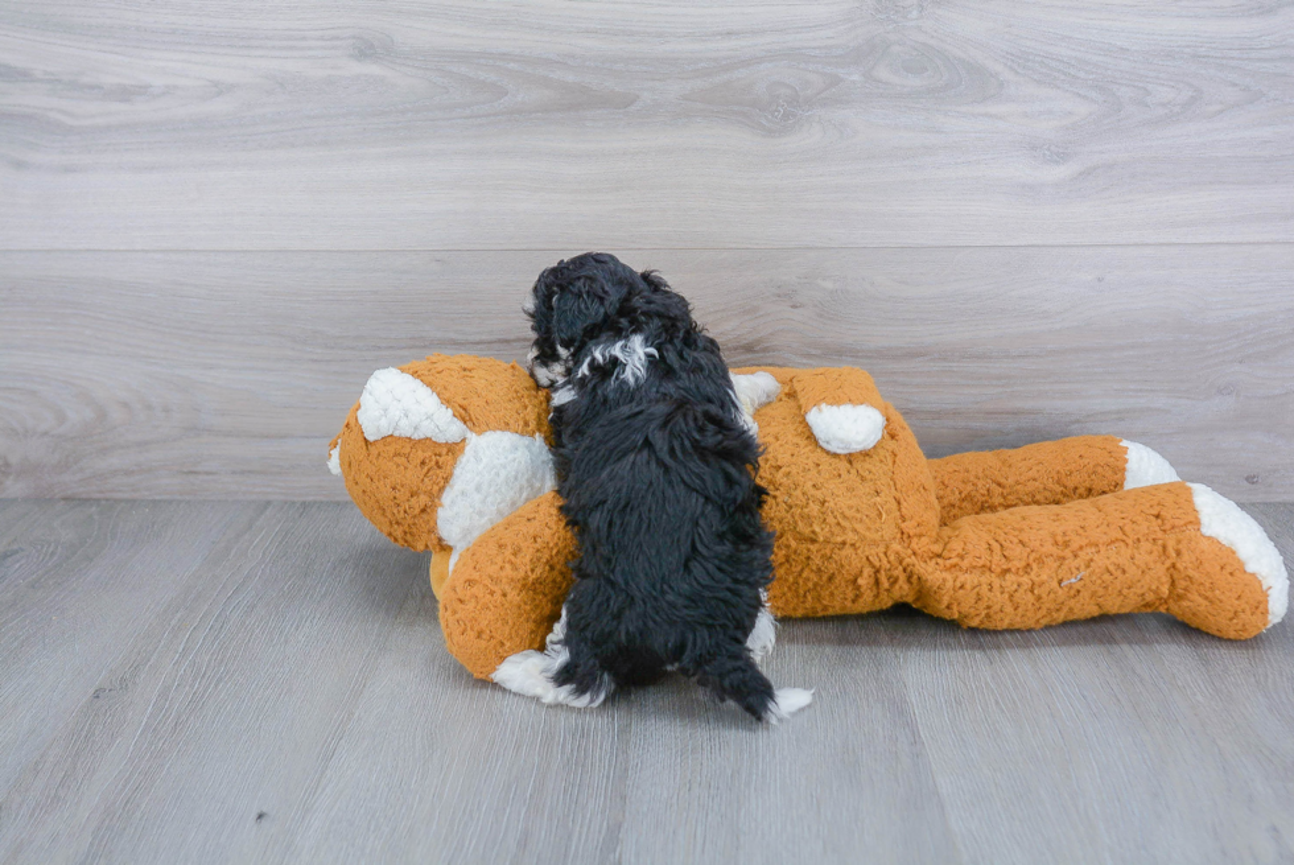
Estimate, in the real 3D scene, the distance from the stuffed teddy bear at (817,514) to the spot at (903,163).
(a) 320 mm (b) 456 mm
(a) 320 mm
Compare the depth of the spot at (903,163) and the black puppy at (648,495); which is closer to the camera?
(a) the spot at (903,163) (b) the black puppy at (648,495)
(b) the black puppy at (648,495)
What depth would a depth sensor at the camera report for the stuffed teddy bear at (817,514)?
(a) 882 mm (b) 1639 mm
(a) 882 mm
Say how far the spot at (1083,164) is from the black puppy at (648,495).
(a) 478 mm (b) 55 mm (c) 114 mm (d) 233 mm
(a) 478 mm
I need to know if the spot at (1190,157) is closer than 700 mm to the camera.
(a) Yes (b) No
(b) No
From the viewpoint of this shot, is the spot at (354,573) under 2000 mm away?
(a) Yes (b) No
(a) Yes
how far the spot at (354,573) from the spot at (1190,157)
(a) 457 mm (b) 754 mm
(b) 754 mm
